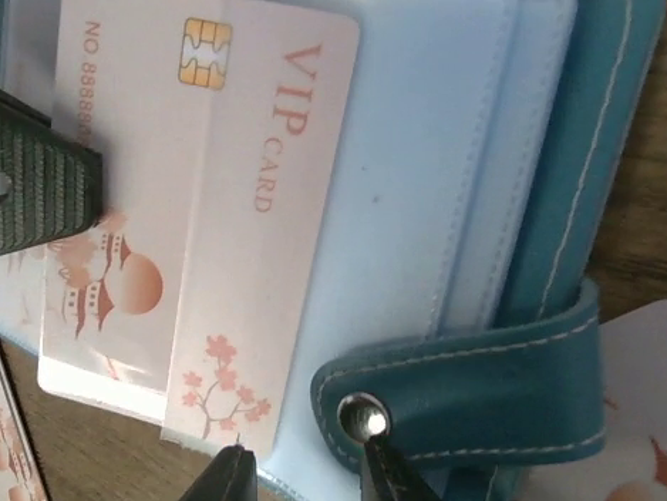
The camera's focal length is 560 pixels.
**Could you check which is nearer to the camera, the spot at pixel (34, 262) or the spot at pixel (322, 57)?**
The spot at pixel (322, 57).

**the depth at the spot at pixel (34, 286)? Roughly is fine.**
12 cm.

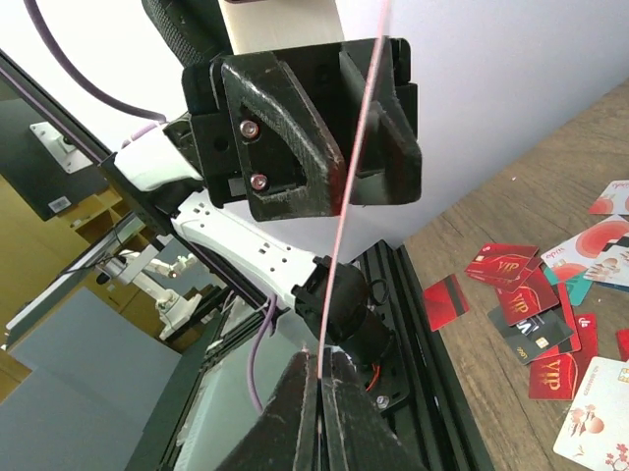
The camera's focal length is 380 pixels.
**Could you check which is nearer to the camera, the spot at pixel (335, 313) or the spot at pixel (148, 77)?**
The spot at pixel (335, 313).

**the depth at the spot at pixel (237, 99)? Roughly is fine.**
15 cm.

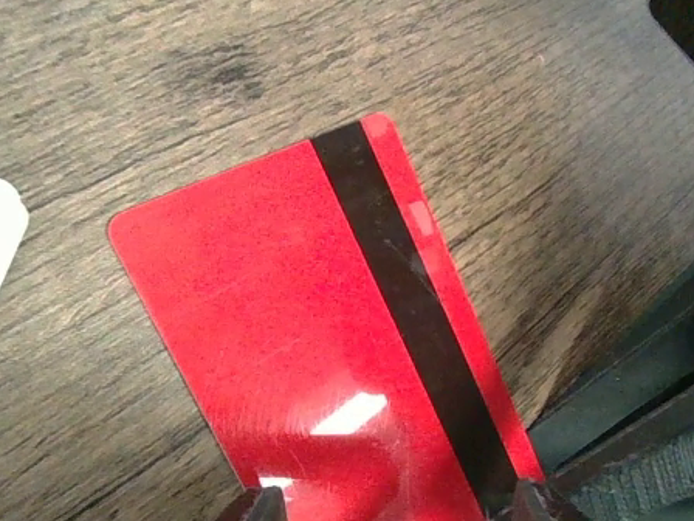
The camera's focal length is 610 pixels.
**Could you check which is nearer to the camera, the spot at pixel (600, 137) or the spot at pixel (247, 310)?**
The spot at pixel (247, 310).

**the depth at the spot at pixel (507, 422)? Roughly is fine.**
12 cm.

